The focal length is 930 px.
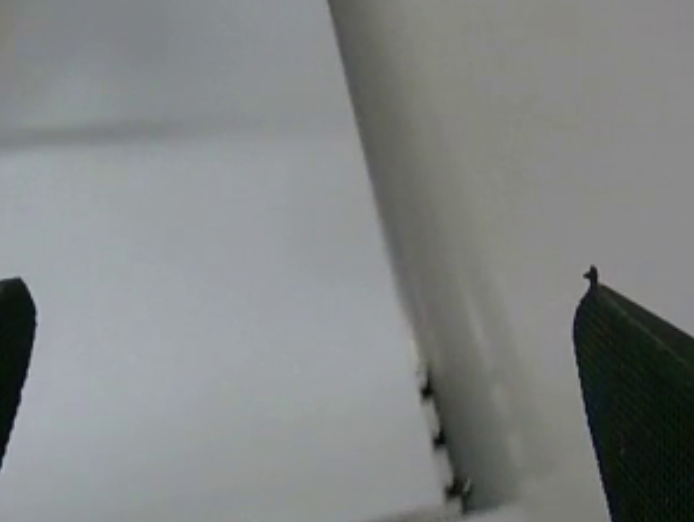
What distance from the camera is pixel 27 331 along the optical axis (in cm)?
15.1

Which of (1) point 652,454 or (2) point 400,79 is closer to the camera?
(1) point 652,454

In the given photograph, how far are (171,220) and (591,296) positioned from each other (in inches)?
16.02

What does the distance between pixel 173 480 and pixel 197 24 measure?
27.1 centimetres

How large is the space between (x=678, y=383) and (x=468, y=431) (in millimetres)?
448

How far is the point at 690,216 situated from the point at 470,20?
0.586 ft

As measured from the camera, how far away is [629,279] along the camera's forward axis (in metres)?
0.456

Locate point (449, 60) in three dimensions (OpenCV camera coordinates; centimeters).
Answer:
(6.2, -12.1, 55.1)

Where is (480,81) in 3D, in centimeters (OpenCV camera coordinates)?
(7.7, -10.4, 53.0)

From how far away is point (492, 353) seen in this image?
53.9cm

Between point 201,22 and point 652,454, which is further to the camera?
point 201,22

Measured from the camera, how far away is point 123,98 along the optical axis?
0.536 m

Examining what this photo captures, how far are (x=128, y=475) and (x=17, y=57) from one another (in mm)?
242

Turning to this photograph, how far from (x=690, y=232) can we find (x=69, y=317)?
314 mm

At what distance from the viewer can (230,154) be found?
1.799ft

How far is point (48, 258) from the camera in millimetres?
498

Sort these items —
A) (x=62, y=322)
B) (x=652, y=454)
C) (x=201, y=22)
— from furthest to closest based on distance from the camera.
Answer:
(x=201, y=22), (x=62, y=322), (x=652, y=454)

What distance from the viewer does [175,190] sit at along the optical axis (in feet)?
1.746

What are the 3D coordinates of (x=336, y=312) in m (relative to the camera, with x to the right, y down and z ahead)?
(-0.006, 0.029, 0.543)

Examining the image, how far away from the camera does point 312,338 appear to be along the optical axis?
0.534 meters

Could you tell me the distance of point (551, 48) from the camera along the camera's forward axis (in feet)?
1.547

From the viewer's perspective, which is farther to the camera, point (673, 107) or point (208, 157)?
point (208, 157)

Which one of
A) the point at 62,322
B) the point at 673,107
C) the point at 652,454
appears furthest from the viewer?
the point at 62,322
